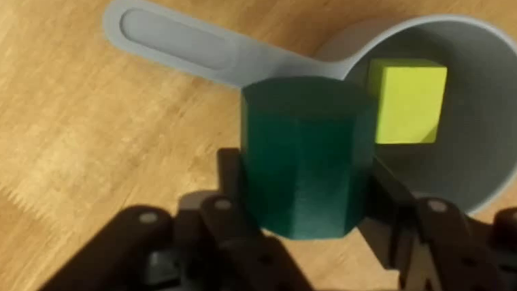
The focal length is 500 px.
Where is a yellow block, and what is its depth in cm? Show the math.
Location: (410, 104)
Opposite edges: (408, 58), (408, 144)
Size in the image = 144 - 58 = 86 px
Actual size ≈ 3.4 cm
Depth = focal length · actual size / size in the image = 500 · 3.4 / 86 = 19.8 cm
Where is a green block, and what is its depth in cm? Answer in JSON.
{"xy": [308, 155], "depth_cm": 13.9}
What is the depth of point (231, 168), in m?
0.15
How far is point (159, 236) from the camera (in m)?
0.11
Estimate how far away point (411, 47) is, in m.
0.24
